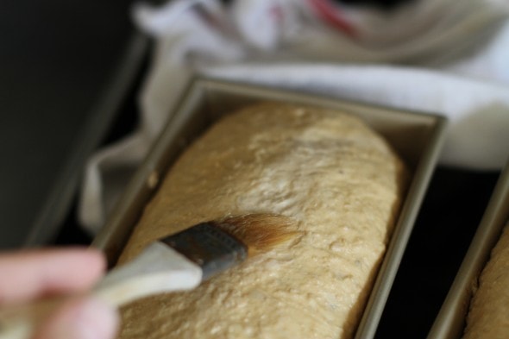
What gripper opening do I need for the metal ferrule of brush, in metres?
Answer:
Approx. 0.021 metres
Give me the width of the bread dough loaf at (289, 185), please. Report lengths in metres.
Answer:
Approx. 0.102 metres
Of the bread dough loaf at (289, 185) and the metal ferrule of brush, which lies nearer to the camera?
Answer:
The metal ferrule of brush
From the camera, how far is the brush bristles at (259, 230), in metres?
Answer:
Approx. 0.396 metres
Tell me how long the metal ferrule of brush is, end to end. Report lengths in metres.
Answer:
Approx. 0.032 metres
